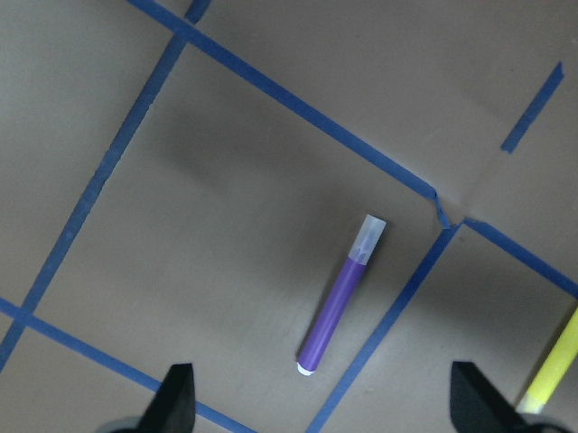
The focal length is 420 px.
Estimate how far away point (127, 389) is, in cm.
32.6
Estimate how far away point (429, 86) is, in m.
0.300
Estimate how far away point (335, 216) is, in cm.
31.2
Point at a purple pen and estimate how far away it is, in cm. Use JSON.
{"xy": [372, 229], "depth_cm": 30.8}
